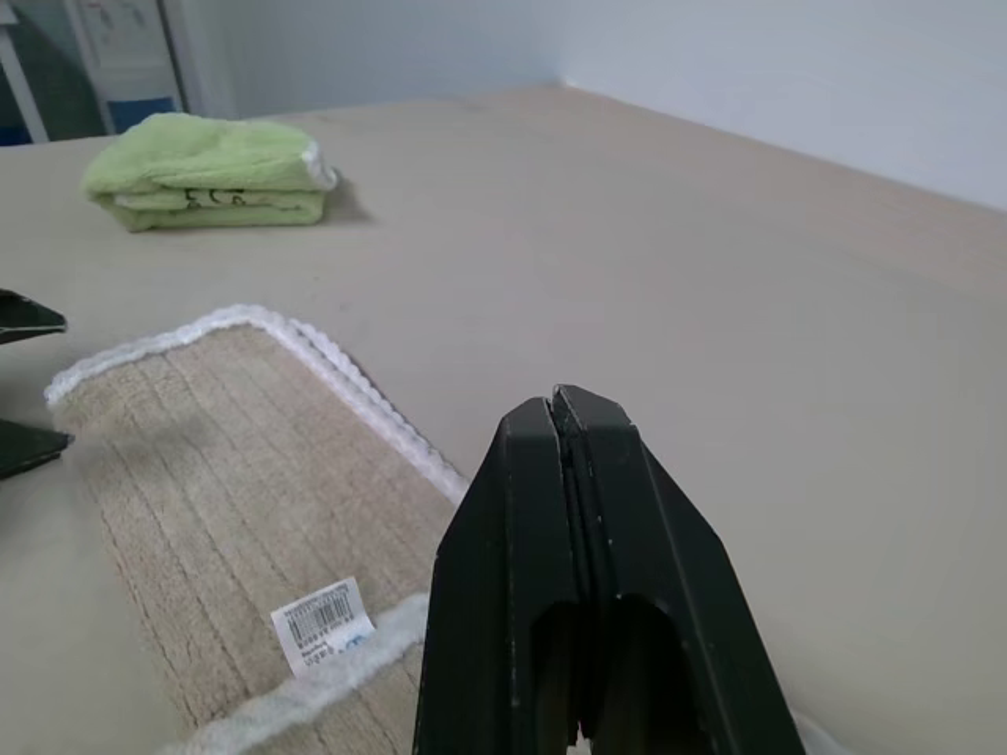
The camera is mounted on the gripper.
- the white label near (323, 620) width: 1.0 in.
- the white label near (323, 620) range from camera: 7.2 in.
